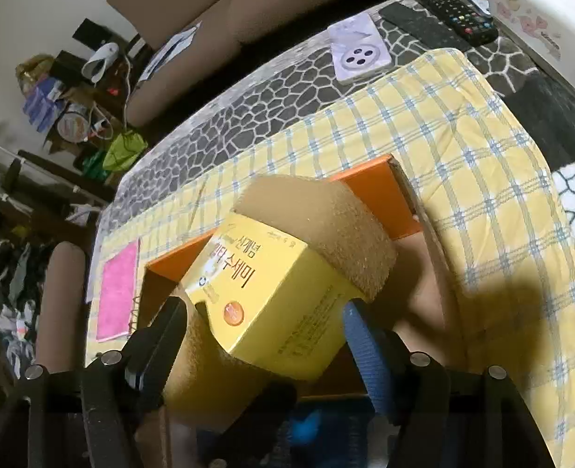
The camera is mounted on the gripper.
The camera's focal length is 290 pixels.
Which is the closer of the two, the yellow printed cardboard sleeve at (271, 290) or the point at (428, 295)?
The yellow printed cardboard sleeve at (271, 290)
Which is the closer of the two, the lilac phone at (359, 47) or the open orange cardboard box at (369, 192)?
The open orange cardboard box
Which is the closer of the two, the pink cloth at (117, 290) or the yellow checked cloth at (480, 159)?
The yellow checked cloth
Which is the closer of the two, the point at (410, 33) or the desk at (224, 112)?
The point at (410, 33)
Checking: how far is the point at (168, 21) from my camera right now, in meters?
1.086 m
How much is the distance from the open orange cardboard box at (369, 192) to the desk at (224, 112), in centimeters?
38.5 cm
